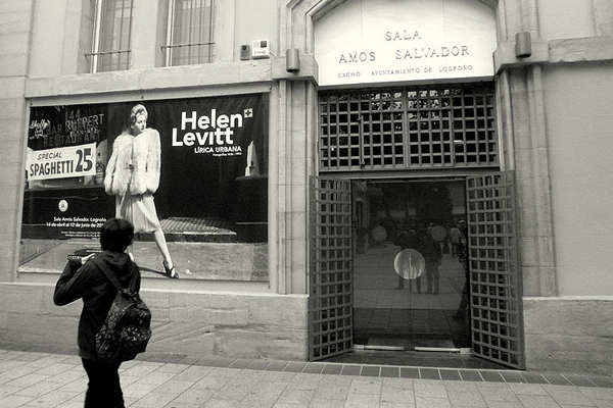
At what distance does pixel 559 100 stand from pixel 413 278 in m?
3.28

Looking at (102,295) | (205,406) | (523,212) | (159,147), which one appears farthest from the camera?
(159,147)

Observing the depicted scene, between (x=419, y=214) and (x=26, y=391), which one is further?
(x=419, y=214)

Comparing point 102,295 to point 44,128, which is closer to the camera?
point 102,295

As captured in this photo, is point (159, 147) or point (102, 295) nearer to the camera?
point (102, 295)

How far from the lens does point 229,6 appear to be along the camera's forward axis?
6621 mm

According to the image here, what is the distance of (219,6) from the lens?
673 cm

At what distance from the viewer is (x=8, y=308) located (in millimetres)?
6766

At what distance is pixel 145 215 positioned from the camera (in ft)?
21.4

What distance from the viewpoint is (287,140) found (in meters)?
6.16

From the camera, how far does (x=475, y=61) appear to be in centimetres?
613

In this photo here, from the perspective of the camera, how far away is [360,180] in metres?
6.46

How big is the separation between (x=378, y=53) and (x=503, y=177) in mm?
2608

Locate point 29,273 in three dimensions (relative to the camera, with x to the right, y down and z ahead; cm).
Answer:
(-464, 117, 691)

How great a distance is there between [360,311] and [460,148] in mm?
2965

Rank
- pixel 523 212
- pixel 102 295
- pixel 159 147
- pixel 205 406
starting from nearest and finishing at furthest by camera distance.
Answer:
pixel 102 295 → pixel 205 406 → pixel 523 212 → pixel 159 147

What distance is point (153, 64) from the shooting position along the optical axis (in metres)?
6.87

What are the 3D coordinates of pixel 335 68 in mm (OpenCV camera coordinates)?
(455, -2117, 6465)

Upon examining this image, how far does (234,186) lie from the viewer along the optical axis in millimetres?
6297

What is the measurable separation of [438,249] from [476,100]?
91.8 inches

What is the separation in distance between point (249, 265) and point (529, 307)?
12.6 feet

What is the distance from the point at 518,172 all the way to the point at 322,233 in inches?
111

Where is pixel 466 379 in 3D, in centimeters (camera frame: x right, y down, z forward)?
(196, 216, 507)
